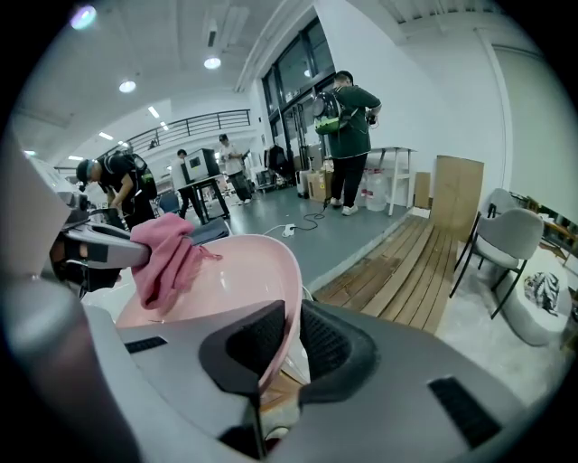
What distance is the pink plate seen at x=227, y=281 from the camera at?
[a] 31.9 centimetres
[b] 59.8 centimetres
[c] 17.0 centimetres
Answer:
c
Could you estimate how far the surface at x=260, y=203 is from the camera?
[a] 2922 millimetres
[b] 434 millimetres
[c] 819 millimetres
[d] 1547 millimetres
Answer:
a
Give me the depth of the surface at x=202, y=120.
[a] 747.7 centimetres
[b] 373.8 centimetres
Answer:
b
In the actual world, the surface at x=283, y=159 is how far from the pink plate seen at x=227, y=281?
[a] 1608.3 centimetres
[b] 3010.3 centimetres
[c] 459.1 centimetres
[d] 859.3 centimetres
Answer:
c
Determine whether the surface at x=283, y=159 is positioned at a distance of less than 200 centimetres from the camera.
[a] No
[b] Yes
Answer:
a
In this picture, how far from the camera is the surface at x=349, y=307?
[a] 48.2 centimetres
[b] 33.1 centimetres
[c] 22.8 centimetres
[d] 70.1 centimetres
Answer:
d
